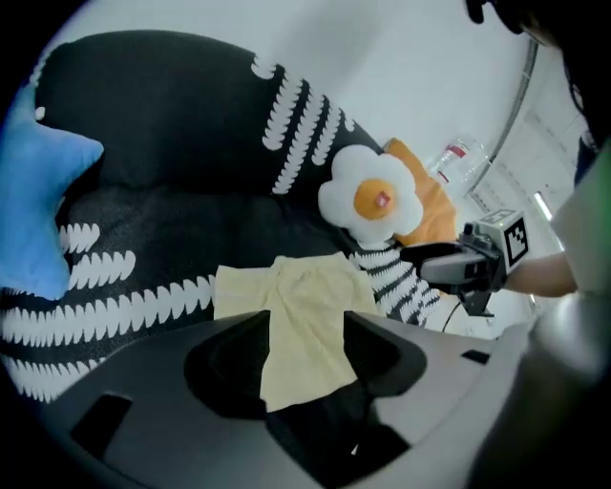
Question: Is the shorts located at (297, 309) less than 0.1 m from the camera?
a: No
b: Yes
Answer: a

Question: What is the distance between the camera and the spot at (377, 179)?
a: 0.38 m
b: 0.76 m
Answer: a

Question: camera to the spot at (191, 201) distance pls
a: 0.05 m
b: 0.10 m
c: 0.22 m
Answer: c

Question: Could you estimate how far the spot at (401, 138) is from the camera?
a: 0.11 m
b: 0.24 m
c: 0.50 m
Answer: c

Question: Depth of the spot at (379, 198) from the viewer?
a: 0.81 m
b: 0.38 m
c: 1.72 m
Answer: b

